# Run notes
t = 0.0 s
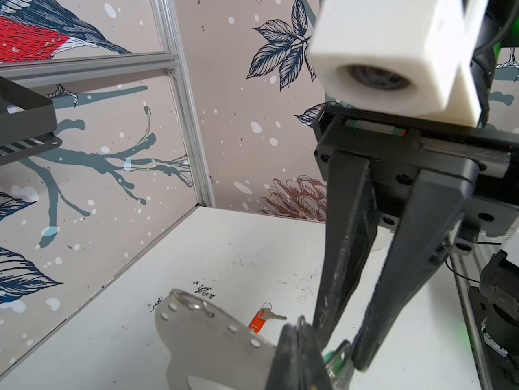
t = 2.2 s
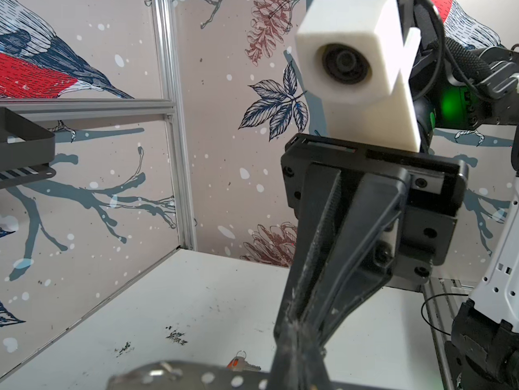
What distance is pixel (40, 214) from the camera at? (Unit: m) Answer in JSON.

{"answer_m": 0.608}

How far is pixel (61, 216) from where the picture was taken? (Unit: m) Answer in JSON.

{"answer_m": 0.642}

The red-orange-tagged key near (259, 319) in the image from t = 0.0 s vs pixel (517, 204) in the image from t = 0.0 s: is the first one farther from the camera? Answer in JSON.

{"answer": true}

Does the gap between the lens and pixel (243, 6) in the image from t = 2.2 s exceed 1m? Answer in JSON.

{"answer": false}

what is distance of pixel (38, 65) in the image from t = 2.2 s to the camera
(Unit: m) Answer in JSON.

{"answer_m": 0.568}

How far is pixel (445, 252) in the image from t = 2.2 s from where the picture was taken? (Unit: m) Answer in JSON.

{"answer_m": 0.138}

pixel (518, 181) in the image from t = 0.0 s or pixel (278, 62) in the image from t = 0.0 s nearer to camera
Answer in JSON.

{"answer": "pixel (518, 181) in the image from t = 0.0 s"}

